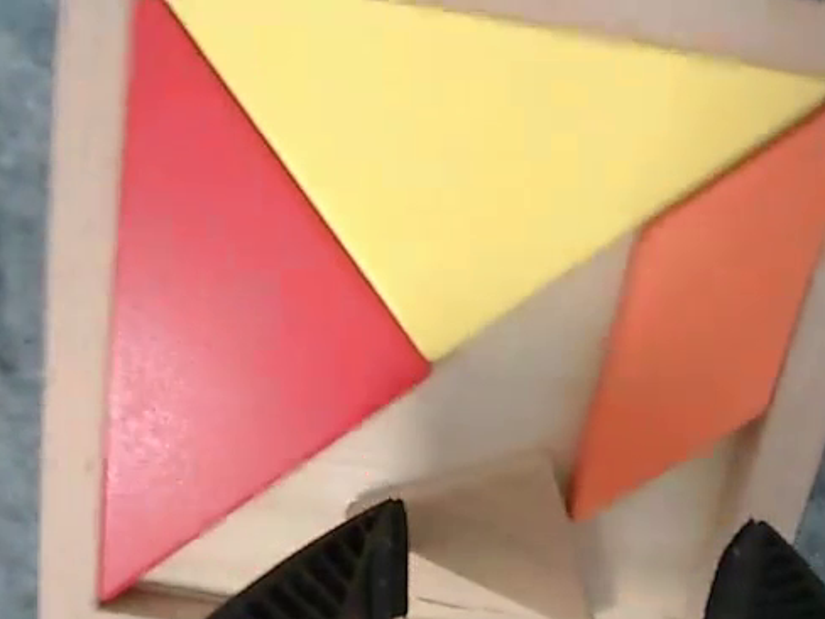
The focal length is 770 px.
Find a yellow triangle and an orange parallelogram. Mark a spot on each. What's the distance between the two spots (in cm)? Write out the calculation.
Yellow triangle: pixel (477, 151), depth ≈ 11.3 cm
Orange parallelogram: pixel (714, 303), depth ≈ 11.8 cm
Offset in the image plane ≈ 4.3 cm
Depth offset = 11.8 - 11.3 = 0.5 cm
Distance = sqrt(offset in the image plane^2 + depth offset^2) = sqrt(4.3^2 + 0.5^2) = 4.3 cm
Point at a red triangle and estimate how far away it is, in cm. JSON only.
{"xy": [225, 322], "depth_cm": 12.0}
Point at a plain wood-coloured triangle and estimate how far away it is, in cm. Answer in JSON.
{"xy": [502, 540], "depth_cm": 13.5}
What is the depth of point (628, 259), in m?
0.120
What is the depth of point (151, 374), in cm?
12.3
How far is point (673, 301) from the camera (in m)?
0.118
